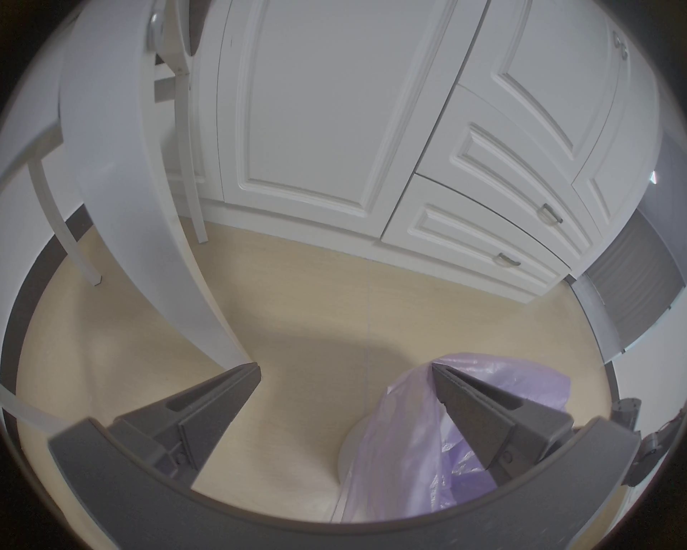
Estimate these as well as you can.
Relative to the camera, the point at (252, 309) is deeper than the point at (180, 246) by 29 cm.
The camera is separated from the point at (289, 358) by 31 cm.
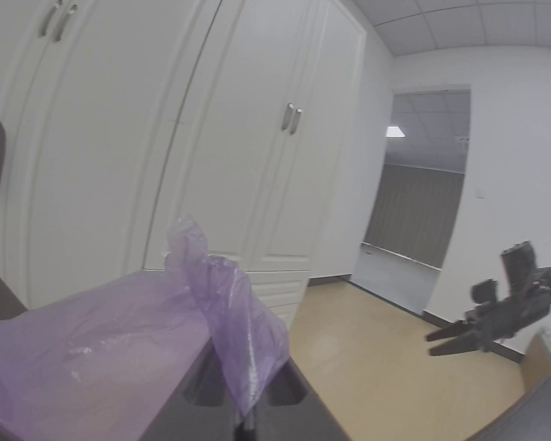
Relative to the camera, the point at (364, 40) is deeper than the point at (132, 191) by 46 cm.
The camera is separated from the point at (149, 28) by 40 cm.
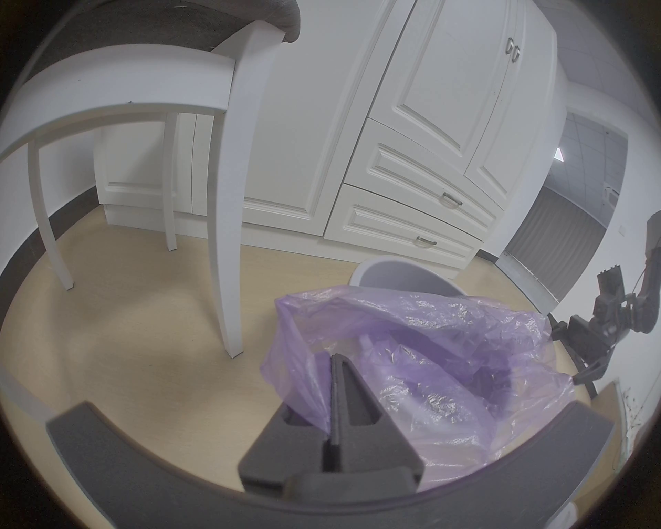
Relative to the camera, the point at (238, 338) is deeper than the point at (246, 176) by 13 cm.
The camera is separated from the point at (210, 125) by 30 cm.
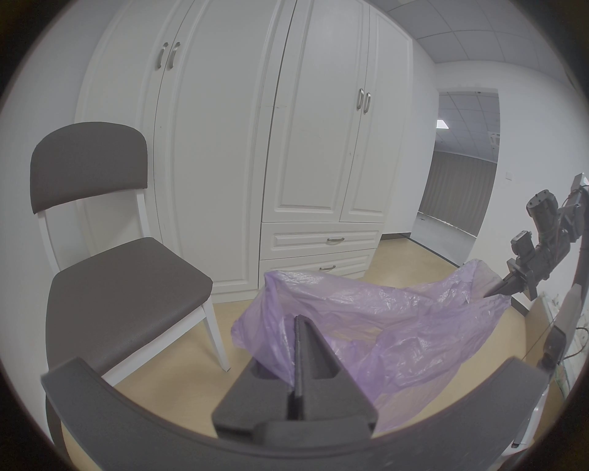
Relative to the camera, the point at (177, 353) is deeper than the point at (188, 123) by 6 cm.
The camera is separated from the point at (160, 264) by 31 cm.
